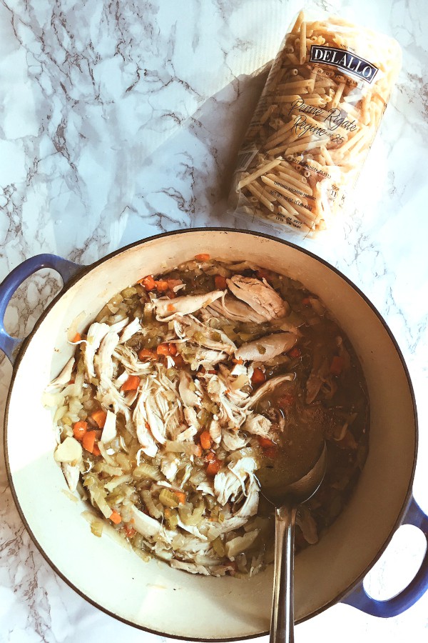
Give the depth of the delallo label relative to the camera. Answer in cm. Round it. -> 75cm
Tell me how far it is between the delallo label at <344, 61> and the penne rigate pasta at <315, 122>. Answer in cm. Round it. -> 7cm
how far away is the penne rigate pasta from the camera in this shot
Answer in cm. Round it. -> 77cm
What's the straight distance from the spot at pixel <187, 80> over to the spot at pixel <186, 286> (cm)? Round it. -> 25cm
The spot at pixel <186, 286> is how far from the camera (cm)? Round it. -> 90cm
Report the depth value at the spot at pixel <292, 139>. Answer in cm. Round it. -> 78cm
please estimate depth for the spot at pixel <127, 171>
Answer in cm. Round it. -> 88cm
What distance separates the spot at pixel <187, 80> from the camera (cm)? Round it. -> 88cm
